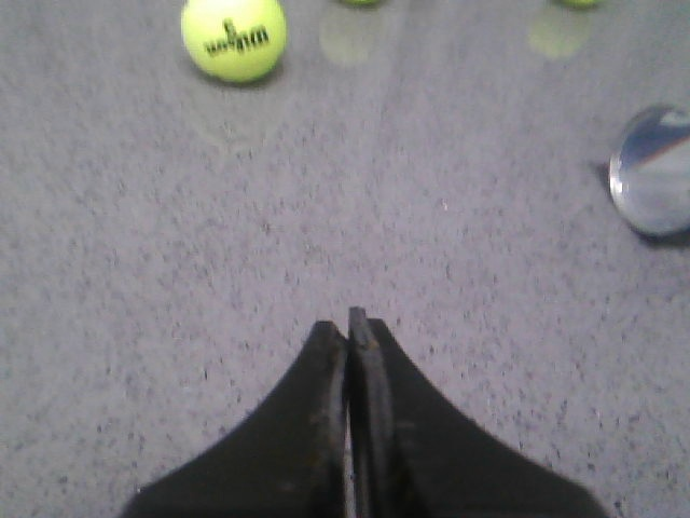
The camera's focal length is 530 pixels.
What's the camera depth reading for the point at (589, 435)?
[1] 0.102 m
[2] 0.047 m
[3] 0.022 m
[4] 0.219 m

[4]

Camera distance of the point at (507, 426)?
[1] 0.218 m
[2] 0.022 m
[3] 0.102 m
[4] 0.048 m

[1]

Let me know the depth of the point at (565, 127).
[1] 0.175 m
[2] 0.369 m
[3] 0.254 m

[2]

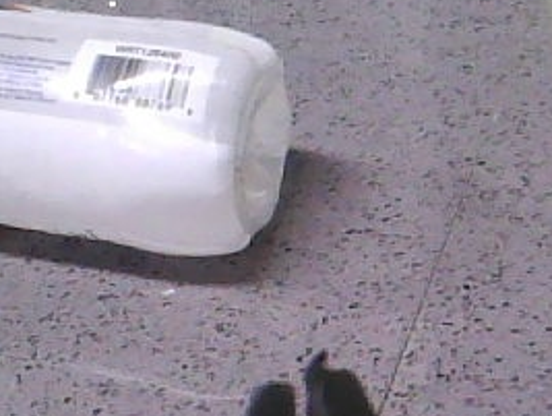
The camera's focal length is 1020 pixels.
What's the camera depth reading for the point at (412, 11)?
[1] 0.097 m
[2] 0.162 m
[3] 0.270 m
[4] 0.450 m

[4]

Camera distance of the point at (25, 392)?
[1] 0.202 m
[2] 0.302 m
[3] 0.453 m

[2]

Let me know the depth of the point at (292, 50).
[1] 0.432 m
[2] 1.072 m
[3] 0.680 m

[1]

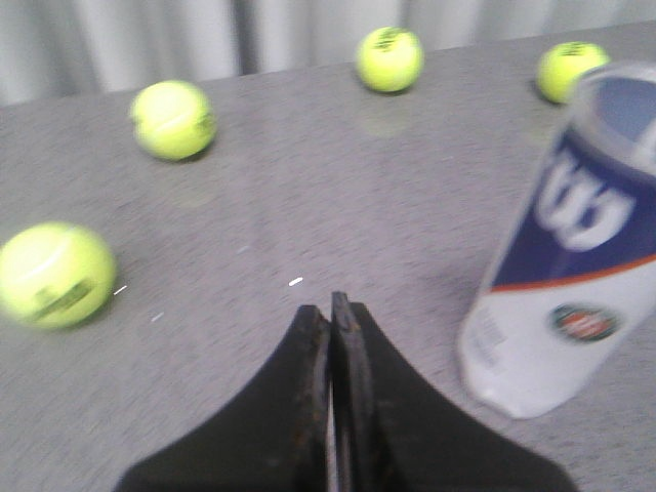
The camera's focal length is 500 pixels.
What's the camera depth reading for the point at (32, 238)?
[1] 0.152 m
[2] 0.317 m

[2]

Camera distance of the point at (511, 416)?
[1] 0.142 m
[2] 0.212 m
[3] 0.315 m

[3]

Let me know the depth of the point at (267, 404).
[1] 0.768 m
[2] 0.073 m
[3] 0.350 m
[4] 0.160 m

[2]

